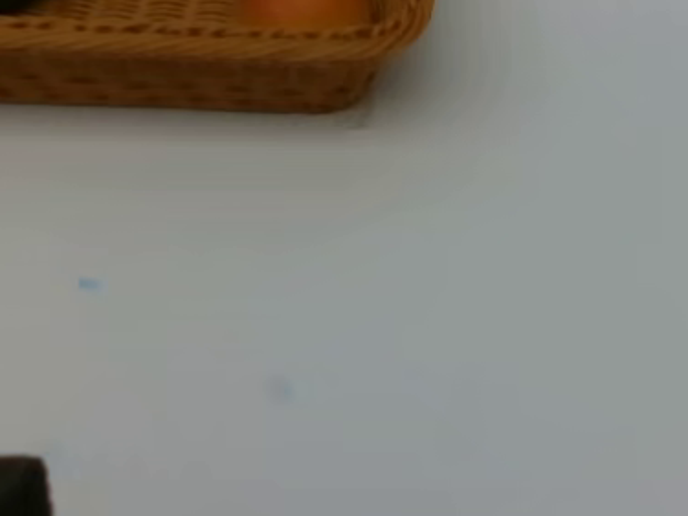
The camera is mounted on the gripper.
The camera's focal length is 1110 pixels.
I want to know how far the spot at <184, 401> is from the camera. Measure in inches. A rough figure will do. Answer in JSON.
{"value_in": 18}
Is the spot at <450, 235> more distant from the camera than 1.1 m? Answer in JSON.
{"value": false}
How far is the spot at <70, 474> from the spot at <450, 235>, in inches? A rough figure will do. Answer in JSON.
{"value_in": 8}
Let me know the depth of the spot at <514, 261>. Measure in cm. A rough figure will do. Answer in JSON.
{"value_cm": 50}
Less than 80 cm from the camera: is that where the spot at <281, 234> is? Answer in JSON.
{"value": true}
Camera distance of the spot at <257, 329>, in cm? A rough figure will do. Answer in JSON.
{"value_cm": 48}
